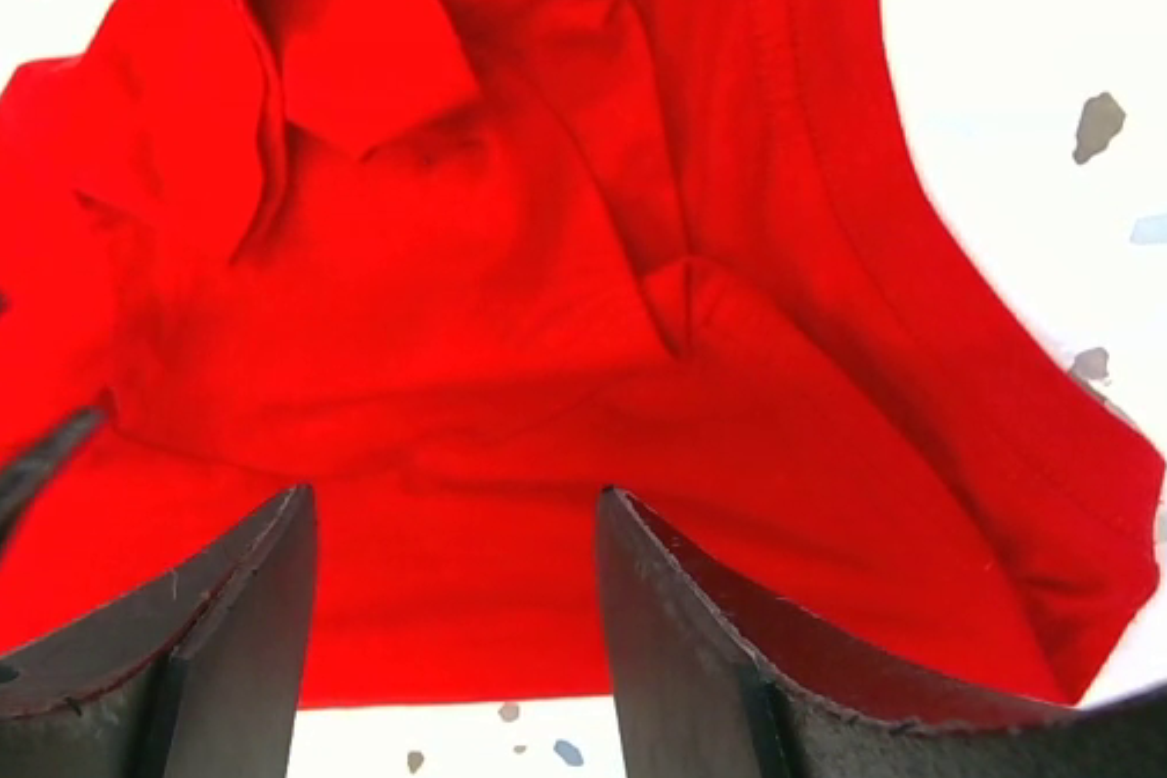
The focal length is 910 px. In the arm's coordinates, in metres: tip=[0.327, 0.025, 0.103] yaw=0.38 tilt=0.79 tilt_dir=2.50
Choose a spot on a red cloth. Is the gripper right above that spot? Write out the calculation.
Red cloth: at (471, 191)
Spot straight below the gripper: (615, 405)
Offset right in the image ≈ -0.037 m
Offset up in the image ≈ 0.050 m
Image right, in the arm's axes = (cos(yaw), sin(yaw)) = (cos(0.38), sin(0.38)) = (0.929, 0.371)
Image up, in the arm's axes = (-sin(yaw), cos(yaw)) = (-0.371, 0.929)
Move = offset right · image right + offset up · image up = -0.037 · (0.929, 0.371) + 0.050 · (-0.371, 0.929) = (-0.053, 0.033) m
New position = tip + move = (0.327, 0.025) + (-0.053, 0.033) = (0.274, 0.058) m
Length of the move = √((-0.053)² + 0.033²) = 0.062 m
Lined up (within 0.02 m)? 0.062 ≥ 0.02, so no
